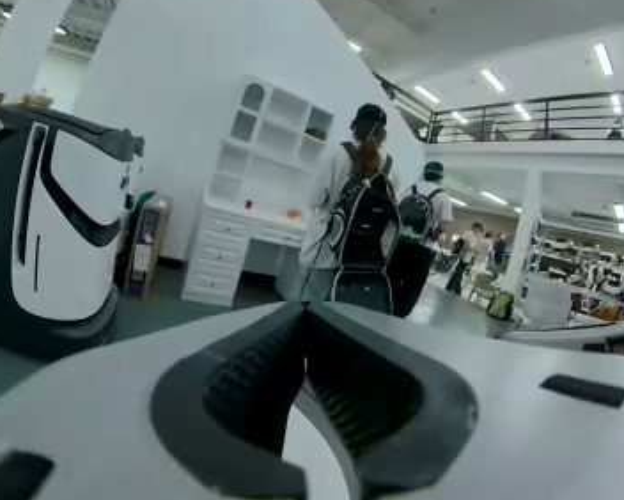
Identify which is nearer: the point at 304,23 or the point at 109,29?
the point at 109,29

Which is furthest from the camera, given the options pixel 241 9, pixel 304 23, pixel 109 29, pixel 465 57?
pixel 465 57

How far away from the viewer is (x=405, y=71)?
228.40 inches

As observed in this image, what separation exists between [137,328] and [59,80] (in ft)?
14.722

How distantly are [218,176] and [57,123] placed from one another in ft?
4.663

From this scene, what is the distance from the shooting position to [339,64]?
92.75 inches

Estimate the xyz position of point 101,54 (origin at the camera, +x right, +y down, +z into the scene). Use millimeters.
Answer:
(-1780, -1500, 1428)

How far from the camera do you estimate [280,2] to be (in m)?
1.865

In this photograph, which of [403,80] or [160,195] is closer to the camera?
[160,195]

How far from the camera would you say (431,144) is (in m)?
5.183

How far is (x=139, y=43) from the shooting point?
1.519 meters

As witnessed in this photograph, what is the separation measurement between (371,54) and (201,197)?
6505mm

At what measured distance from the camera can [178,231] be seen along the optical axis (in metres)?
2.222

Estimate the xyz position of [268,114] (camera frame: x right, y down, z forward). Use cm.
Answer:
(-38.2, -116.8, 208.7)

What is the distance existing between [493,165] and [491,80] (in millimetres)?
3421

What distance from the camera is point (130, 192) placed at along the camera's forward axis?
5.387 feet

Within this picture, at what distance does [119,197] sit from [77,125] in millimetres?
386

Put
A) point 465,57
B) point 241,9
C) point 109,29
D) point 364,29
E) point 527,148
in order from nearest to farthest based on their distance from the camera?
point 109,29 < point 241,9 < point 527,148 < point 465,57 < point 364,29

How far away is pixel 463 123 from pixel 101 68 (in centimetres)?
677.1

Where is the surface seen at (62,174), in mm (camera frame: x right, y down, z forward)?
(-921, -214, 734)

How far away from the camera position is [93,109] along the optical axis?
156.9 centimetres

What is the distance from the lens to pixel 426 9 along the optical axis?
4.228m

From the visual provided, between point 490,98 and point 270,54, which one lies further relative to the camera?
point 490,98
